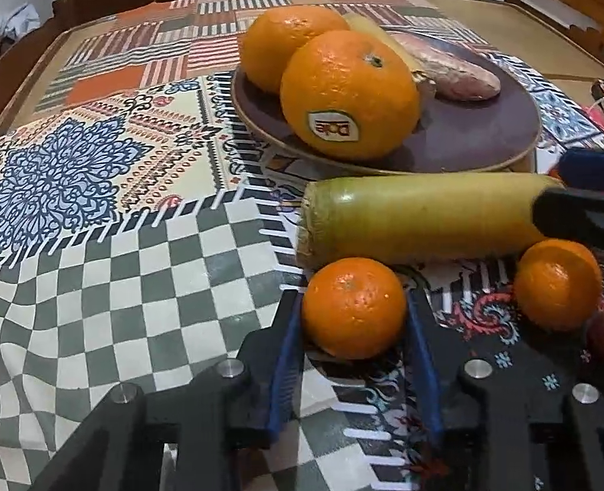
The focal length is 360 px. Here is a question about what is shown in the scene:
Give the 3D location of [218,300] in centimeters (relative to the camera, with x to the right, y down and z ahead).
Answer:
(-3.3, 2.2, 13.8)

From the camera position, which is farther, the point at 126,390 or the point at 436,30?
the point at 436,30

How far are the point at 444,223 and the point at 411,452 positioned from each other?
0.262 ft

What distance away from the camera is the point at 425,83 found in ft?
0.576

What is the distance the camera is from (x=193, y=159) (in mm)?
194

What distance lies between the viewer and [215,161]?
0.192 metres

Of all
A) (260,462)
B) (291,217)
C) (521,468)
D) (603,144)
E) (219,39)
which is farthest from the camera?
(219,39)

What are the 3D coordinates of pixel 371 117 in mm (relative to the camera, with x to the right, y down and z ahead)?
(26, -49, 131)

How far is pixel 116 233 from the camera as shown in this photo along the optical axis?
16.1 centimetres

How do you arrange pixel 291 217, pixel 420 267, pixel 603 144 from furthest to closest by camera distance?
pixel 603 144
pixel 291 217
pixel 420 267

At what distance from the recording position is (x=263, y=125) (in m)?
0.173

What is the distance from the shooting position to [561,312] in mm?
104

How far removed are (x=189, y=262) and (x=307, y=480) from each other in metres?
0.097

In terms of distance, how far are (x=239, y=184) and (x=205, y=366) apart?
9.3 cm

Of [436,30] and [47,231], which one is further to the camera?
[436,30]

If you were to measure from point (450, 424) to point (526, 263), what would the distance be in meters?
0.081

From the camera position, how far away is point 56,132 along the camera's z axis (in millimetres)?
221

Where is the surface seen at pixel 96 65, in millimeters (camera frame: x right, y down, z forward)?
(-511, -404, 690)

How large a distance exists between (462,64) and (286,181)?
14.2 cm

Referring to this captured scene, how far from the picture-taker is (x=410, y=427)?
0.105m

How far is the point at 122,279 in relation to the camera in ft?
0.475

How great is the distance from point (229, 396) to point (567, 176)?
0.150 meters
